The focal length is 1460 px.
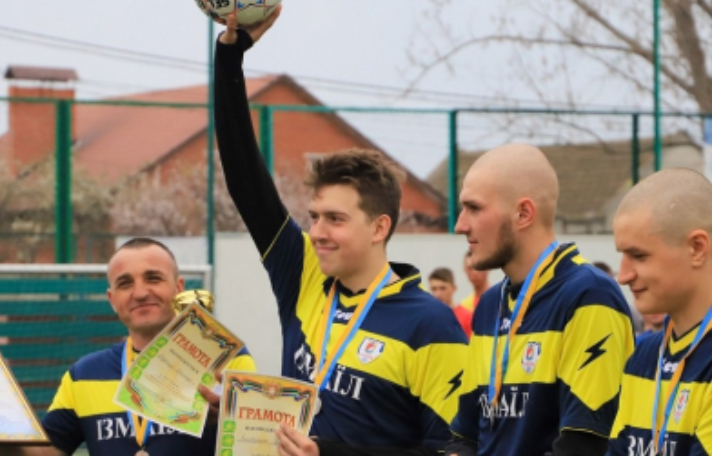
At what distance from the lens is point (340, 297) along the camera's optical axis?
17.9 feet

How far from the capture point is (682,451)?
13.4ft

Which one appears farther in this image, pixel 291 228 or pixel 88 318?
pixel 88 318

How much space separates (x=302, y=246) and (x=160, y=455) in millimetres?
952

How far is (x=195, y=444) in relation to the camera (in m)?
5.55

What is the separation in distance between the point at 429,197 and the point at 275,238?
40.4ft

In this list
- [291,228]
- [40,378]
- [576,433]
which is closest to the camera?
[576,433]

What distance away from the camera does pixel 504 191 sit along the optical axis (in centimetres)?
493

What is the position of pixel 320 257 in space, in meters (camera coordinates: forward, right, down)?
(5.40, -0.13, 0.11)

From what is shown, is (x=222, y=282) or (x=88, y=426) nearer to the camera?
(x=88, y=426)

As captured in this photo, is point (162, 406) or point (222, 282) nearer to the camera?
point (162, 406)

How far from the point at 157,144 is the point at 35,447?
42.1ft

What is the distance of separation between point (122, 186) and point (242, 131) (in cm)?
1288

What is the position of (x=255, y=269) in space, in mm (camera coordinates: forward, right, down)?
(16861, -1161, 482)

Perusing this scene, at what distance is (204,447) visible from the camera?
556 cm

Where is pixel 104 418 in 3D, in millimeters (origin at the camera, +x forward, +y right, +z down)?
(5655, -968, 735)

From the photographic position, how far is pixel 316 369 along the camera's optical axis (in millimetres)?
5327

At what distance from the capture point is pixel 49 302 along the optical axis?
1604cm

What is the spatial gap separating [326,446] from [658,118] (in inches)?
527

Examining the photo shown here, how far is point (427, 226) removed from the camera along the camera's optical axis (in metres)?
17.9

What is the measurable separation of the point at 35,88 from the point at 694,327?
71.9 ft

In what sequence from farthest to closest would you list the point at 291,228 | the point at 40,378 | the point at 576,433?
the point at 40,378 → the point at 291,228 → the point at 576,433

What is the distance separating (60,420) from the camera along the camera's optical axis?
5.78 metres
